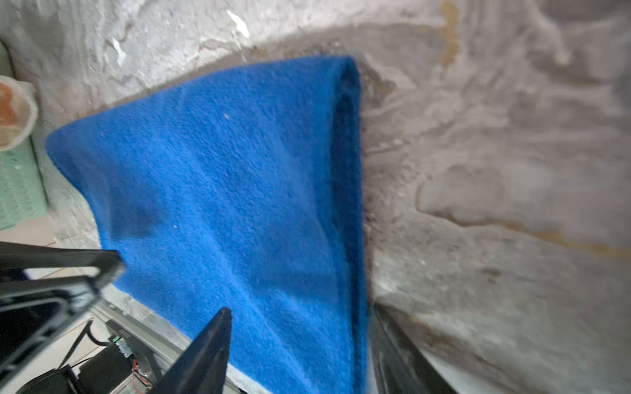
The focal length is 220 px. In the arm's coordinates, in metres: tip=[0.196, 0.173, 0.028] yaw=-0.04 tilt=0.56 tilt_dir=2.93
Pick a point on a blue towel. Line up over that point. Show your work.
Blue towel: at (215, 173)
Spot straight below the gripper: (308, 304)
Offset right in the image ≈ -0.050 m
Offset up in the image ≈ 0.052 m
Image right, in the arm's axes = (cos(yaw), sin(yaw)) = (cos(-0.04), sin(-0.04)) = (0.999, -0.040)
Image up, in the arm's axes = (-sin(yaw), cos(yaw)) = (0.040, 0.999)
Move = offset right × image right + offset up × image up = -0.050 × (0.999, -0.040) + 0.052 × (0.040, 0.999) = (-0.048, 0.054) m
Goal = tip + move = (0.196, 0.173) + (-0.048, 0.054) = (0.148, 0.227) m
Distance to move = √((-0.048)² + 0.054²) = 0.072 m
Lined up to begin with (within 0.02 m)? 0.072 ≥ 0.02, so no
